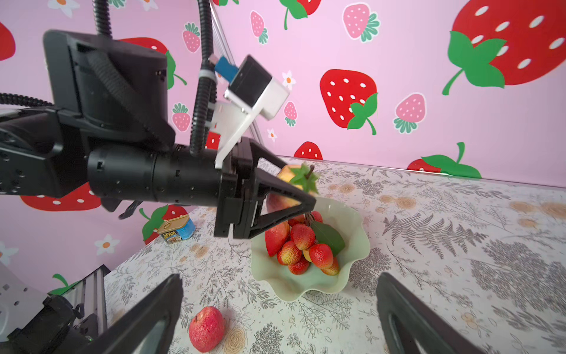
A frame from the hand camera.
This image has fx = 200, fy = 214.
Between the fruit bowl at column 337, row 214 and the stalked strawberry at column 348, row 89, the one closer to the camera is the fruit bowl.
